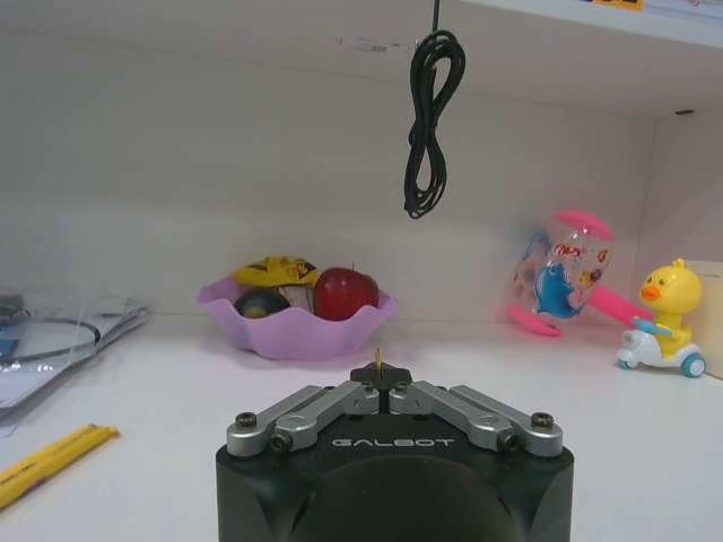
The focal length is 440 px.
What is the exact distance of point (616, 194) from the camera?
0.699m

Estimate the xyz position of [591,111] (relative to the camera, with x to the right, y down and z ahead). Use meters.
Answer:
(0.356, -0.248, 0.664)

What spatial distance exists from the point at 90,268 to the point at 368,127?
412mm

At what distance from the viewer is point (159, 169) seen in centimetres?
56.8

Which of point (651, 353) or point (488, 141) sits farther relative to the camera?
point (488, 141)

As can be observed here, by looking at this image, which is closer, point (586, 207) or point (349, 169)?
point (349, 169)

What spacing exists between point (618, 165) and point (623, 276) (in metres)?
0.182

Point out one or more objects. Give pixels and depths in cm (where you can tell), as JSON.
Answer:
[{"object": "hanging black cable", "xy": [429, 113]}, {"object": "duck toy", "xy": [664, 320], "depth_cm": 51.4}]

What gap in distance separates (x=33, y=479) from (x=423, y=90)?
352mm

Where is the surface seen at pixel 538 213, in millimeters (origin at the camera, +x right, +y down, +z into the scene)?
(278, -93, 673)

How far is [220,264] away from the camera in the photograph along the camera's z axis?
60.0cm

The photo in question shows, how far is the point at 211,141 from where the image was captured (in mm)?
573

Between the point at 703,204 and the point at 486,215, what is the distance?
30.3 centimetres

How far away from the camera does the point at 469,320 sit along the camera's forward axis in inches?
26.72

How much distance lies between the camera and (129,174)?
1.846ft

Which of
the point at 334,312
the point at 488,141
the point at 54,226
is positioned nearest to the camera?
the point at 334,312

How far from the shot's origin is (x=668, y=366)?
0.511m

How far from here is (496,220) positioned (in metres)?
0.661
